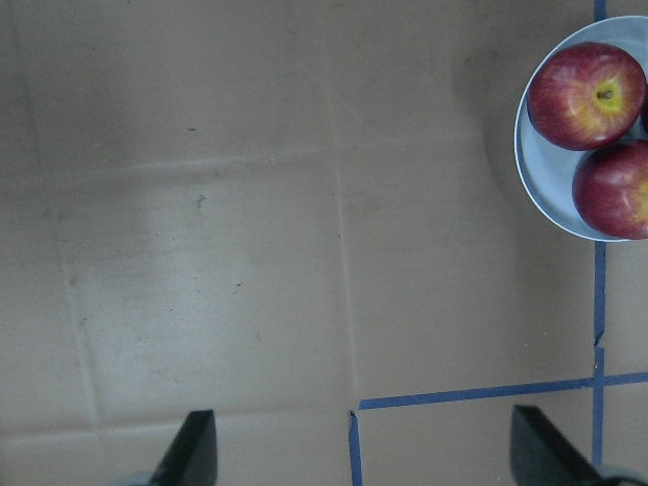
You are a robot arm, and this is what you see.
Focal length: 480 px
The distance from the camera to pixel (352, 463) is 0.472 meters.
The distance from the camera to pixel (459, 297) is 0.444 meters.
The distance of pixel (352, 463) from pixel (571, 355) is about 0.234 meters.
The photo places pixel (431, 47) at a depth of 0.404 meters.
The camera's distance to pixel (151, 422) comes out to 0.459 meters.
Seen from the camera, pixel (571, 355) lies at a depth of 0.456 meters.
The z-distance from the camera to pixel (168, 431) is 0.461 meters.
